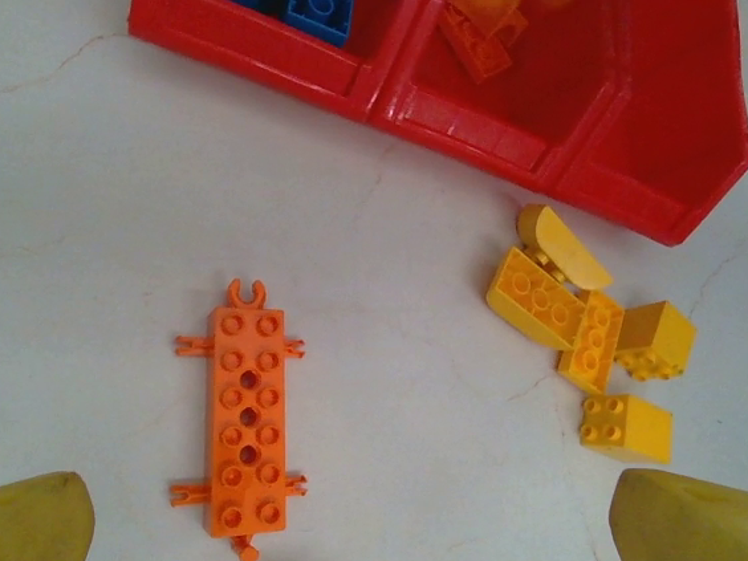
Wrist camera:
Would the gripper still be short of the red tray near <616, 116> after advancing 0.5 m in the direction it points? no
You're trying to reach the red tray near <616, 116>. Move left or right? right
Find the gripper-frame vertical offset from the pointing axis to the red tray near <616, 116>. 0.042 m up
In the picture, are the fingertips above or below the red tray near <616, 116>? below
